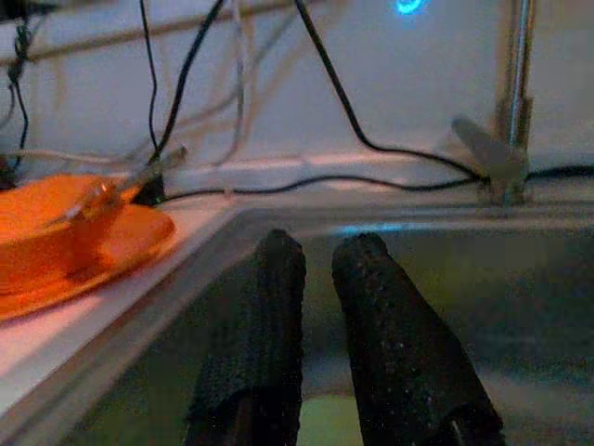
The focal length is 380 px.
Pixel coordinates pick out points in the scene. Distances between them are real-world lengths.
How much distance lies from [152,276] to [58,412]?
0.425 feet

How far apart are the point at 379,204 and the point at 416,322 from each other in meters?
0.320

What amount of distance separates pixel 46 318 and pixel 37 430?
4.27 inches

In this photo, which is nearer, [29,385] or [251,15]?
[29,385]

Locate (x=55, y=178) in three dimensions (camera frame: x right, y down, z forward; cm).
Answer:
(-25.7, -4.1, 38.8)

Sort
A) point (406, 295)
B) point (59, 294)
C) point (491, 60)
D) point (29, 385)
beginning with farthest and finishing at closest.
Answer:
1. point (491, 60)
2. point (59, 294)
3. point (29, 385)
4. point (406, 295)

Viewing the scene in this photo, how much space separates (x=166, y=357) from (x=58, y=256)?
123 mm

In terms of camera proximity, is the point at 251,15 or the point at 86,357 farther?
the point at 251,15

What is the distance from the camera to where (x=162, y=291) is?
0.908 feet

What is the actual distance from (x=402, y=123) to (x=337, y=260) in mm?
326

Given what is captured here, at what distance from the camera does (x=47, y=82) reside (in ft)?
1.606

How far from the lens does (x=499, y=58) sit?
337mm

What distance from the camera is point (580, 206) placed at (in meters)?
0.315

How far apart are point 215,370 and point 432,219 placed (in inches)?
12.34

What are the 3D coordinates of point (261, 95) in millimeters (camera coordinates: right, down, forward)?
(-40, -137, 413)

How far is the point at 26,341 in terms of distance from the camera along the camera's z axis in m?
0.235

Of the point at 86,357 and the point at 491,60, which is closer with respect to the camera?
the point at 86,357

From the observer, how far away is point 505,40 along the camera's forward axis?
32.9 cm

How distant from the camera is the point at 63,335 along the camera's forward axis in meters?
0.236

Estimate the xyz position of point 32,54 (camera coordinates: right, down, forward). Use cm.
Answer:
(-34.2, -21.0, 47.3)

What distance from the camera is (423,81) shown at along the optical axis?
36.2 cm

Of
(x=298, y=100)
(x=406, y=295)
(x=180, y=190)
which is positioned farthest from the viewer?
(x=180, y=190)

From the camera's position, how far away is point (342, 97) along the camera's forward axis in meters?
0.335
